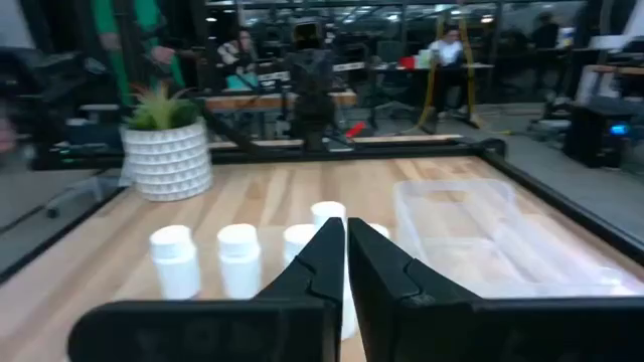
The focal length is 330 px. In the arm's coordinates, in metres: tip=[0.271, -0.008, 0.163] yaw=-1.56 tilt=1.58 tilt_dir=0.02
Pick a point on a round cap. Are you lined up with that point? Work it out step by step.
Round cap: at (237, 235)
Going straight down, the gripper lands: below the picture
Gap right in the picture ≈ -0.100 m
Gap up in the picture ≈ 0.185 m
Picture right, in the arm's axes = (cos(yaw), sin(yaw)) = (cos(-1.56), sin(-1.56)) = (0.011, -1.000)
Picture up, in the arm's axes = (-sin(yaw), cos(yaw)) = (1.000, 0.011)
Move = gap right × picture right + gap up × picture up = -0.100 × (0.011, -1.000) + 0.185 × (1.000, 0.011) = (0.184, 0.102) m
Target = tip + move = (0.271, -0.008) + (0.184, 0.102) = (0.455, 0.094) m
Distance to move = √(0.184² + 0.102²) = 0.210 m
Lined up (within 0.02 m)? 0.210 ≥ 0.02, so no
